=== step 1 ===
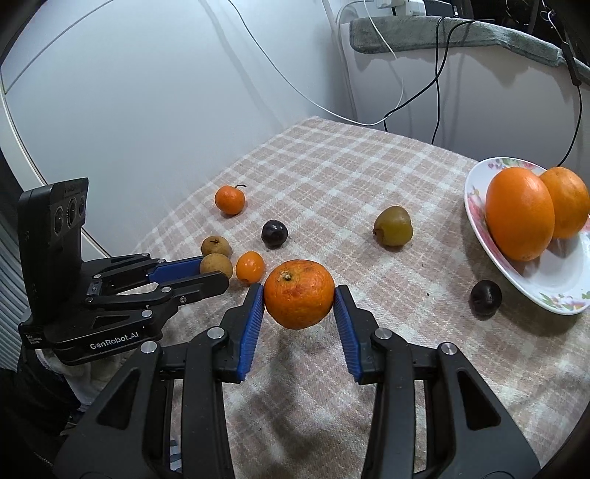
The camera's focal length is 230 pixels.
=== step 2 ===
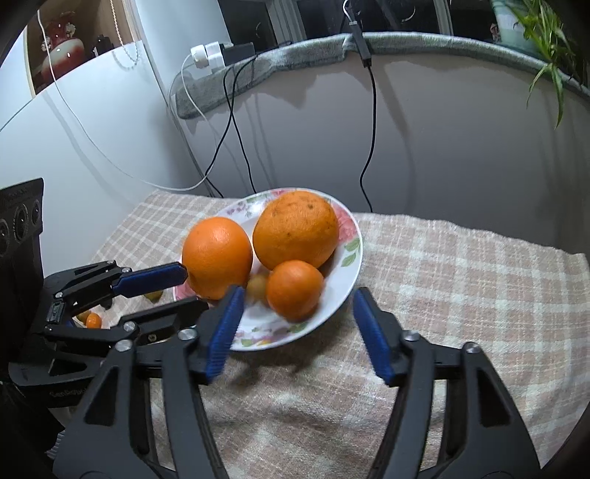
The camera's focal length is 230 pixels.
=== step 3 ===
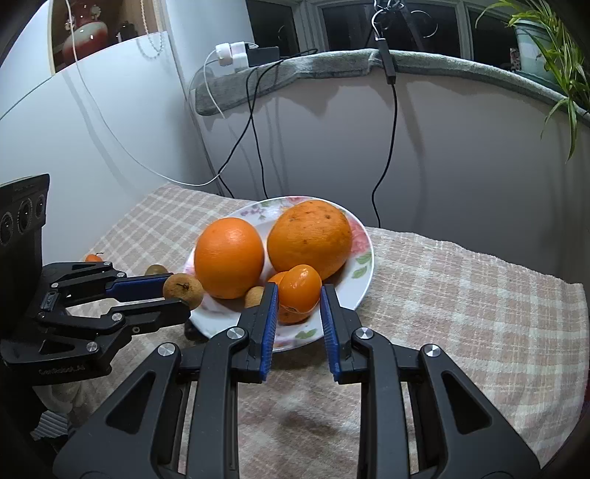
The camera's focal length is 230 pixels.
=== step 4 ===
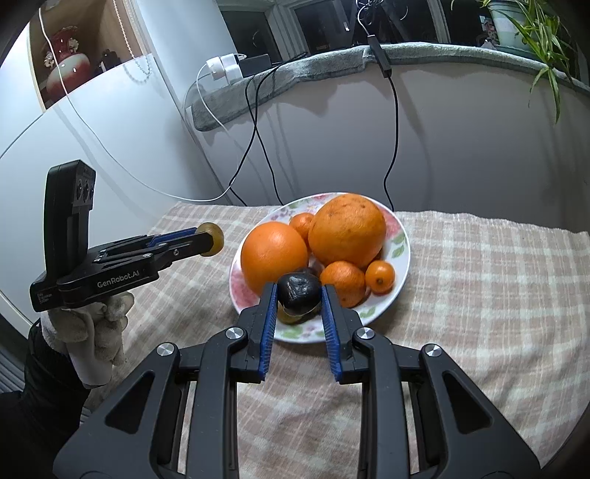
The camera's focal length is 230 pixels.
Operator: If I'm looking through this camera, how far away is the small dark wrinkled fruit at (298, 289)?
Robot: ~11.6 cm
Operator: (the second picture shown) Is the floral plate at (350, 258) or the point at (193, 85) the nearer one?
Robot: the floral plate at (350, 258)
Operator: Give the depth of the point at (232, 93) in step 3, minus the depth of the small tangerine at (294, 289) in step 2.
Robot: 25.2 cm
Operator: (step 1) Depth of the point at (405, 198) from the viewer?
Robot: ~20.8 cm
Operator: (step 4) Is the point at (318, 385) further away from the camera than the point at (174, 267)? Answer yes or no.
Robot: no
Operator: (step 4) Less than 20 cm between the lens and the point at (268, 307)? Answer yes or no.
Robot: yes
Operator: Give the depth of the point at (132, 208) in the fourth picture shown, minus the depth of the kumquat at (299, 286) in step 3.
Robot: 29.3 cm
